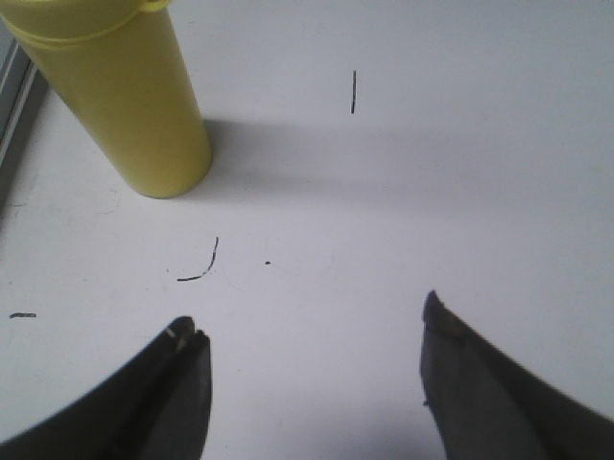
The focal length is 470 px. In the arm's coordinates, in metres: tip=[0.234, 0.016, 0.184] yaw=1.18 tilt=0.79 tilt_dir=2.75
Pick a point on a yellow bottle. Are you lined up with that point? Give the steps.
Yellow bottle: pixel (107, 53)
Spot straight below the gripper: (316, 399)
Offset right in the image: about -0.082 m
Offset up in the image: about 0.123 m
Image right, in the arm's axes = (cos(yaw), sin(yaw)) = (cos(1.18), sin(1.18)) = (0.381, 0.925)
Image up, in the arm's axes = (-sin(yaw), cos(yaw)) = (-0.925, 0.381)
Move = offset right * image right + offset up * image up = -0.082 * (0.381, 0.925) + 0.123 * (-0.925, 0.381) = (-0.145, -0.029) m
Goal = tip + move = (0.234, 0.016) + (-0.145, -0.029) = (0.089, -0.013) m
Length of the move = sqrt((-0.145)^2 + (-0.029)^2) = 0.148 m
Lined up (within 0.02 m)? 0.148 >= 0.02, so no
